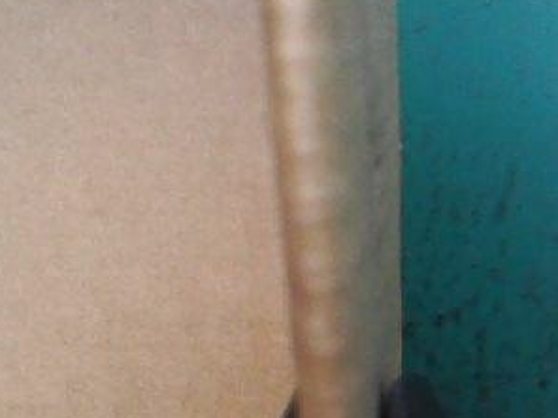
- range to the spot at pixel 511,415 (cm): 22.3
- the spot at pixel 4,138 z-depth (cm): 17.6
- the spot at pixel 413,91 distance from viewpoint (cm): 25.6
